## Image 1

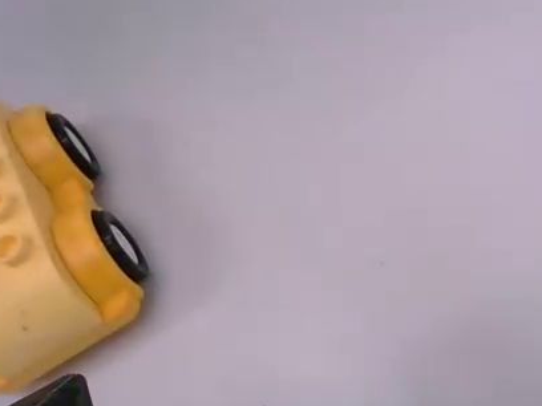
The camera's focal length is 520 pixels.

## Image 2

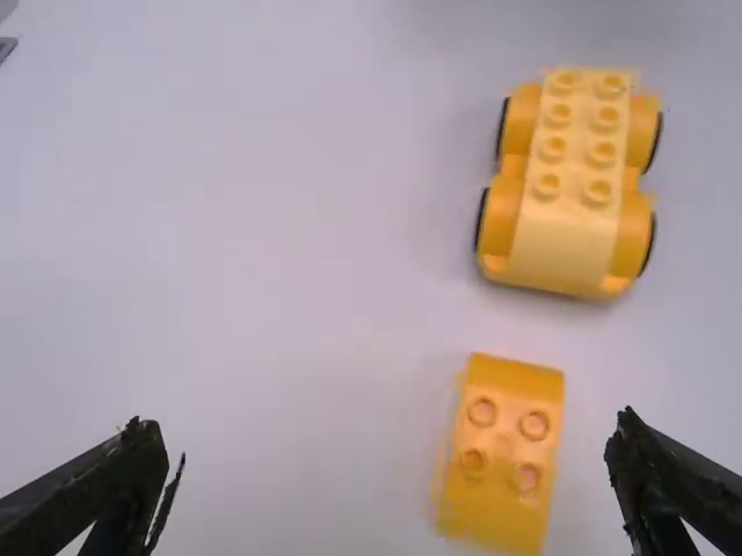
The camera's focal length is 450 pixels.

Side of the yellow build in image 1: left.
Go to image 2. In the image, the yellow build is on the right.
